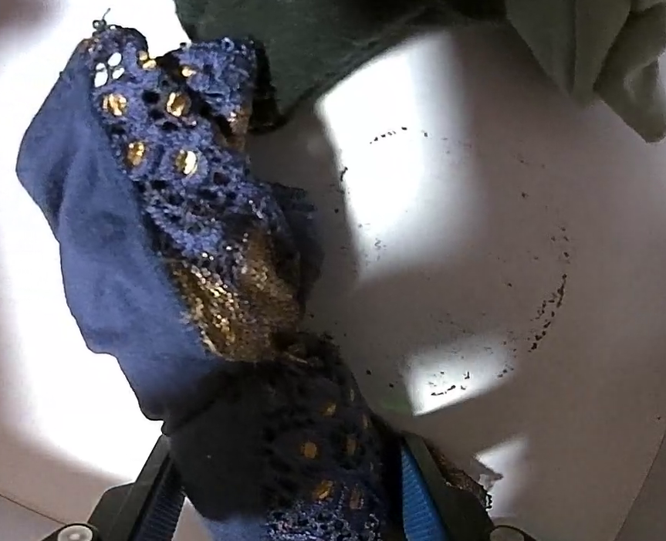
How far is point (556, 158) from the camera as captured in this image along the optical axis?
116 mm

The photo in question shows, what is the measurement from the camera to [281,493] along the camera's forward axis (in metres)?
0.093

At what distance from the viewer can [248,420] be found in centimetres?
9.1

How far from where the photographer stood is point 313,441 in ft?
0.317

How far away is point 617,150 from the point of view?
11.3 centimetres

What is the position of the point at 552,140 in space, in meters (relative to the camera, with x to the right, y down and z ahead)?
(0.059, -0.036, 0.115)

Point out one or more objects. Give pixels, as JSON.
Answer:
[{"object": "navy lace garment", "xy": [167, 244]}]

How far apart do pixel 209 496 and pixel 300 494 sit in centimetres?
2.0

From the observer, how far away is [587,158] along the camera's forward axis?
4.52 inches

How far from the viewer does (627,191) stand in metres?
0.115

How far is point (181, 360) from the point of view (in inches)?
3.43

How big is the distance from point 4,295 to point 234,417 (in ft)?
0.325

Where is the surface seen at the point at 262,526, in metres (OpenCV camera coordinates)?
(-0.015, 0.056, 0.093)

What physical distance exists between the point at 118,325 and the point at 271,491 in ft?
0.155
